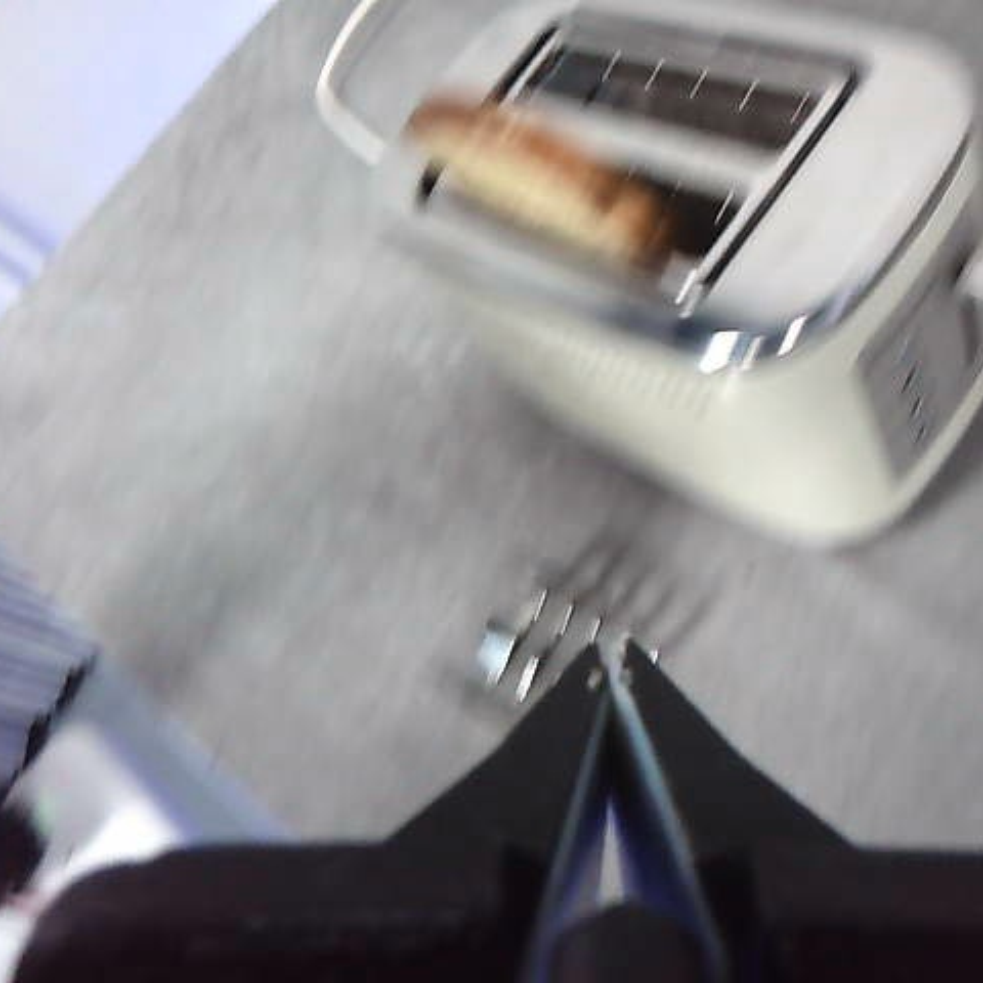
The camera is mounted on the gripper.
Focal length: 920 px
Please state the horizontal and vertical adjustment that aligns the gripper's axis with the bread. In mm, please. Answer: The alignment correction needed for the bread in the tool frame is 41 millimetres left and 62 millimetres up.
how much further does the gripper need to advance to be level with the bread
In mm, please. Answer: To be level with the bread, the gripper must still advance 257 millimetres.
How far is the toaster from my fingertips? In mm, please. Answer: The straight-line distance between the gripper tips and the toaster is 205 millimetres.
